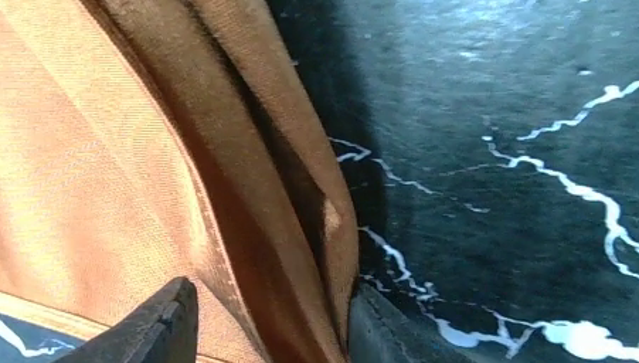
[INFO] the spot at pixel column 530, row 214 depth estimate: 12.9 centimetres
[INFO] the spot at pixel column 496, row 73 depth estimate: 12.5 centimetres
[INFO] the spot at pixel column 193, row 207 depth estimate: 14.2 centimetres
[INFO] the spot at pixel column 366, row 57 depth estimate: 13.5 centimetres
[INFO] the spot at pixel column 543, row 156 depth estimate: 12.5 centimetres
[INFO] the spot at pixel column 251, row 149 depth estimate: 13.5 centimetres
